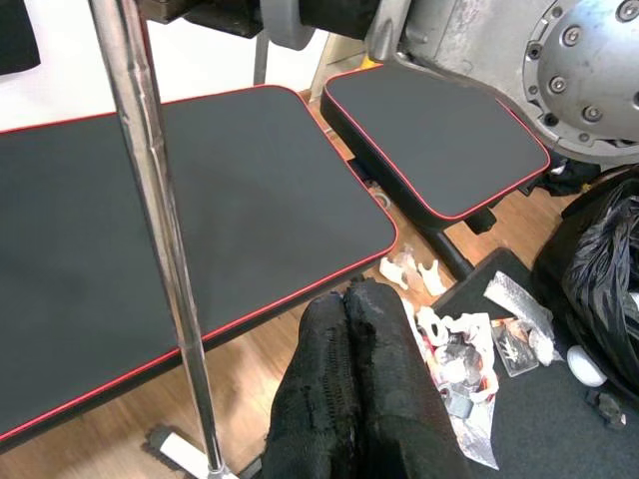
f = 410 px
1. How far does the dark mat at x=559, y=418 lie from the point of view of this shot?
0.831 meters
2. How much more depth does point x=31, y=156 have than point x=169, y=272?
0.150 meters
3. Quick one: depth of the black rubbish bag at x=599, y=258?
0.856 meters
4. Point x=614, y=70 and the pole at x=160, y=249: how much farther off is the second one?
0.069 meters
5. The pole at x=160, y=249 is how far from the dark mat at x=559, y=418?
0.930 meters
6. The black rubbish bag at x=599, y=258 is how far from point x=458, y=322?
0.335 meters
7. which of point x=458, y=322 and point x=79, y=252 does the camera see from farther away
point x=458, y=322
8. how far away is point x=204, y=298 from the camera in this shot
0.334 meters
